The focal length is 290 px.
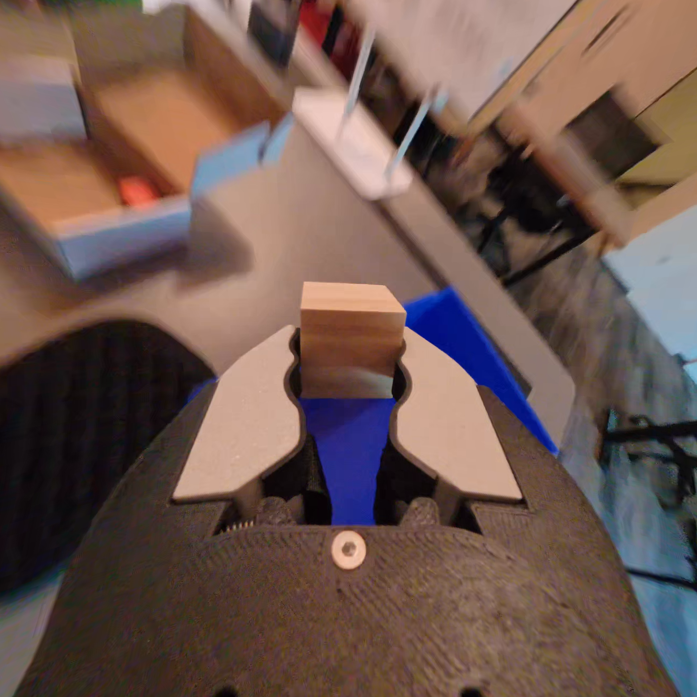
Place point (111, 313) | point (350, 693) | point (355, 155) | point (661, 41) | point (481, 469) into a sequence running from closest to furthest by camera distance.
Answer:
point (350, 693) < point (481, 469) < point (111, 313) < point (355, 155) < point (661, 41)

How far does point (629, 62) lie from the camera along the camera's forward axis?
11.311 ft

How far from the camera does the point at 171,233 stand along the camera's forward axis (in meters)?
0.282

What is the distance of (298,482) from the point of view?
76 mm

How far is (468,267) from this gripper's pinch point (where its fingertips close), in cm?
52.0

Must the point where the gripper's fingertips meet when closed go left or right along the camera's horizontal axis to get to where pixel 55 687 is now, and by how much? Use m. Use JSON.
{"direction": "left", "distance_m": 0.039}

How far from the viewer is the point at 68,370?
205mm

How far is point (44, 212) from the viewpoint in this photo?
254 mm

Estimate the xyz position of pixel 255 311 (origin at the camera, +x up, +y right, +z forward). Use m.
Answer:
(0.040, -0.101, 0.315)

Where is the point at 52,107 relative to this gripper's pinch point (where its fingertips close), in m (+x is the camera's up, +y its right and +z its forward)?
(0.211, -0.269, 0.121)

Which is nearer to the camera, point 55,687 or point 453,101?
point 55,687

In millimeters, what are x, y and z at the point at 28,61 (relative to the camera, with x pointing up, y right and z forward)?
(296, -331, 302)

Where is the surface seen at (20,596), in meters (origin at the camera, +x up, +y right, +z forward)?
(-0.145, -0.191, 0.171)

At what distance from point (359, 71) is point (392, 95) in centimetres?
224.6

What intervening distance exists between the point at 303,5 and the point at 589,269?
3621 mm

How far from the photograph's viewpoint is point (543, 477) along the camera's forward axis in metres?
0.066

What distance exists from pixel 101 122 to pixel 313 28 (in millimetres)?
2364

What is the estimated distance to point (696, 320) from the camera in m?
3.321

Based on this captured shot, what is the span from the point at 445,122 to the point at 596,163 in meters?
2.091

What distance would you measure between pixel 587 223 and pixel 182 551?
1.801 meters

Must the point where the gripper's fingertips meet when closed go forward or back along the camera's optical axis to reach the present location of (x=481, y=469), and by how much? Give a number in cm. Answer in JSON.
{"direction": "back", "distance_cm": 7.7}

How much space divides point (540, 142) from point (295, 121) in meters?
1.303

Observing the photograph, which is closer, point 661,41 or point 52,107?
point 52,107

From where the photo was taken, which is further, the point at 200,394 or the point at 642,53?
the point at 642,53

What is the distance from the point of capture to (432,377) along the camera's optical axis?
0.314ft

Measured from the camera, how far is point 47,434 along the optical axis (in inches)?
7.39

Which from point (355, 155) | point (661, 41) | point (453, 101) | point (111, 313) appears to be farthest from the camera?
point (661, 41)
